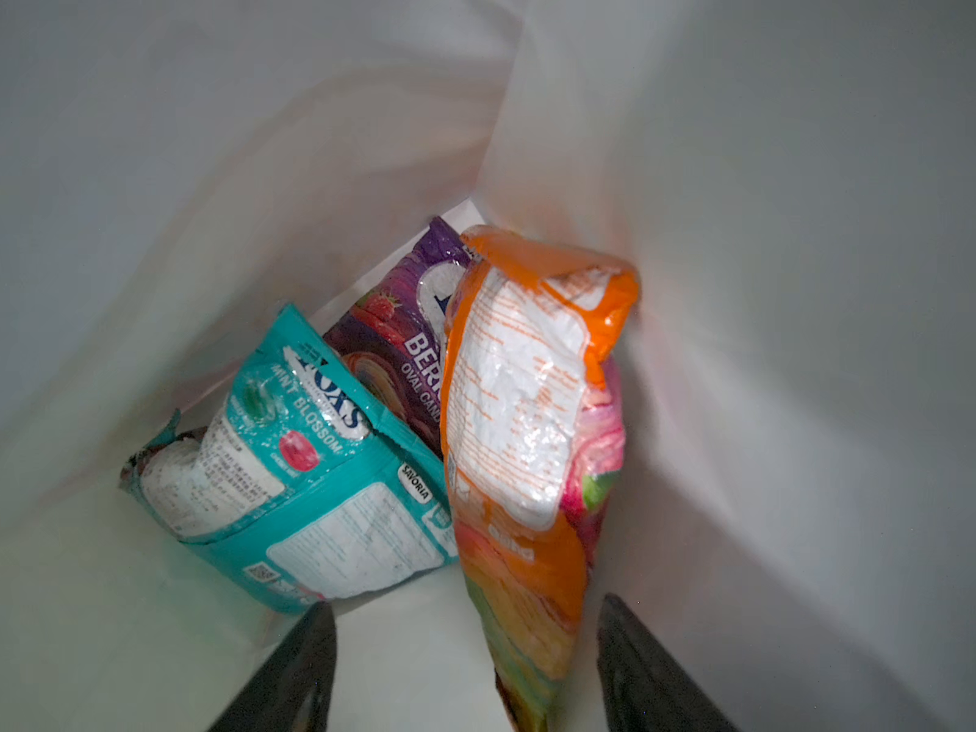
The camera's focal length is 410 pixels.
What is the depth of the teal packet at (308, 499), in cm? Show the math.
Real span: about 9.7 cm
Edges: (220, 409), (391, 585)
Span in the image = sqrt((391 - 220)^2 + (585 - 409)^2) = 245 px
Depth = focal length * real span / span in the image = 410 * 9.7 / 245 = 16.2 cm
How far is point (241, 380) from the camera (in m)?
0.150
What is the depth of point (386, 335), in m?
0.184
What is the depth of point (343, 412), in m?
0.145
